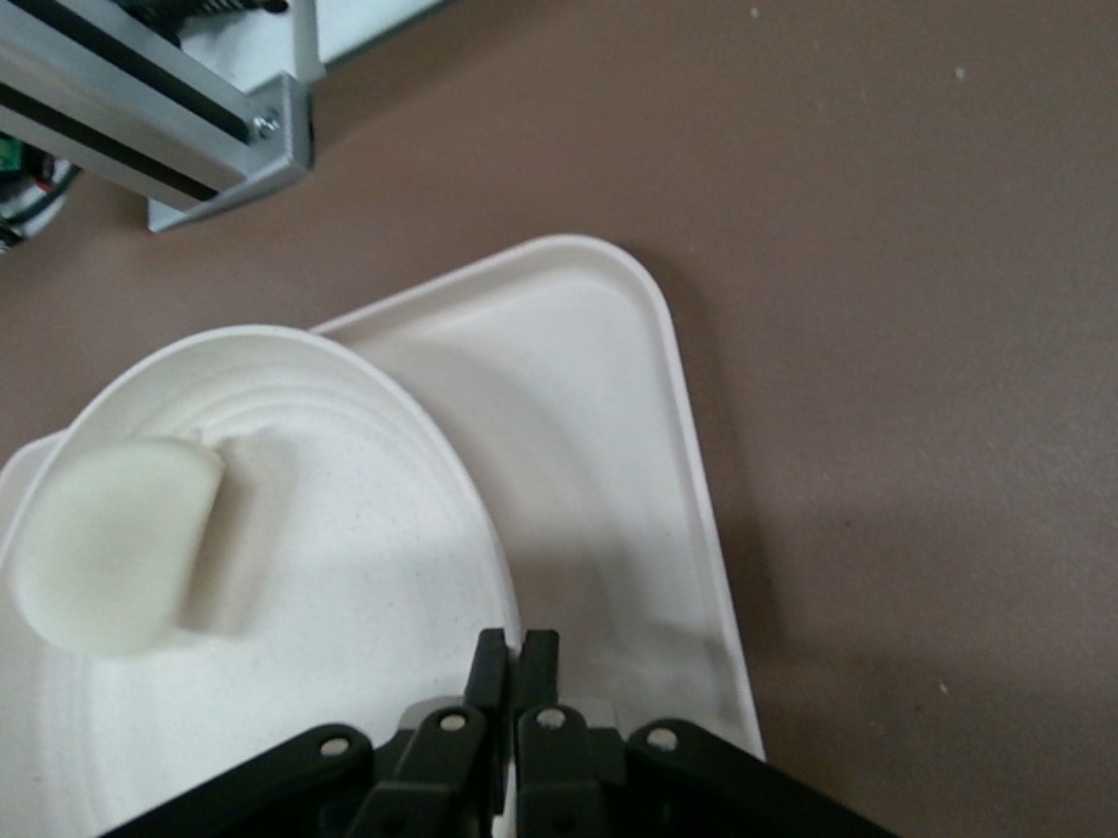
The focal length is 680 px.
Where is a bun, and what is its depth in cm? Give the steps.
Location: (116, 545)
Edges: (74, 651), (144, 437)
Apparent span = √((144 − 74)² + (651 − 437)²) = 225 px
True span ≈ 6.4 cm
Depth = focal length × true span ÷ apparent span = 680 × 6.4 ÷ 225 = 19.3 cm
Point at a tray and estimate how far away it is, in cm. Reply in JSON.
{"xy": [605, 409], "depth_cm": 17.9}
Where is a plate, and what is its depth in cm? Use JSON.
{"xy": [331, 576], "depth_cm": 20.0}
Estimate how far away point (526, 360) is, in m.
0.193
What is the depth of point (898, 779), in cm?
14.2
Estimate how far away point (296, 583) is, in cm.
20.5
